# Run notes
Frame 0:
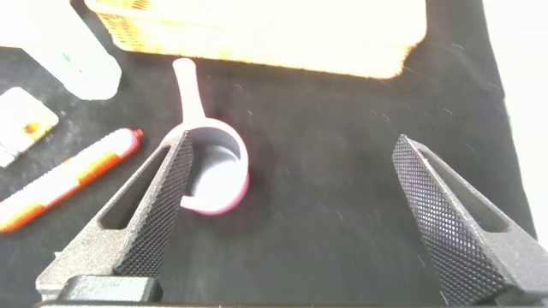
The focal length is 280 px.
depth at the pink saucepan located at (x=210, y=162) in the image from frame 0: 0.325 m
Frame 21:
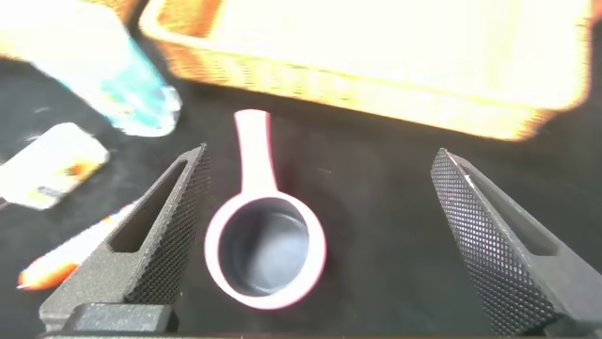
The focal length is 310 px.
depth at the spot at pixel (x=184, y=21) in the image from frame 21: 0.349 m
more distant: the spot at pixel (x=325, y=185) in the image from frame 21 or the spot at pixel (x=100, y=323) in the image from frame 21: the spot at pixel (x=325, y=185) in the image from frame 21
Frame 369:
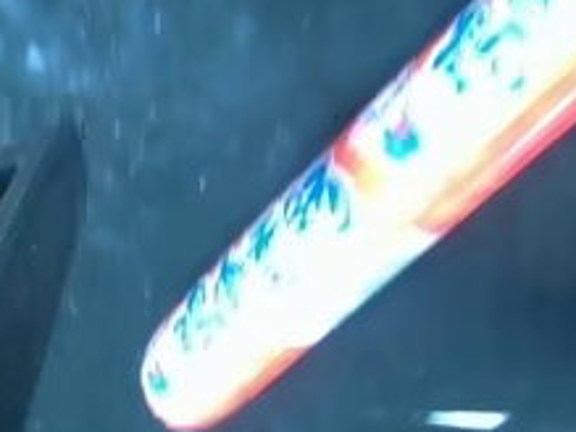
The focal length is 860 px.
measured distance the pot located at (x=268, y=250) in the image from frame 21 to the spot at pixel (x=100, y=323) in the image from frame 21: 0.230 m
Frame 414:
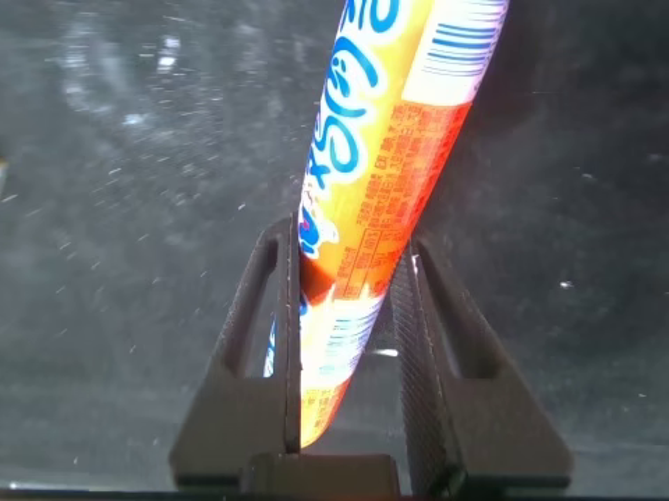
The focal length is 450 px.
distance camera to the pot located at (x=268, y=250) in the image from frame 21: 0.287 m
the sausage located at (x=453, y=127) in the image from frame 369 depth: 0.148 m
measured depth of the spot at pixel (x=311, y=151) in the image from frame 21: 0.317 m
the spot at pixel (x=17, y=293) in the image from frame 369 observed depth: 0.105 m
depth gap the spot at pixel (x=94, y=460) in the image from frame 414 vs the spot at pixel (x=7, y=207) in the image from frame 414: 0.135 m
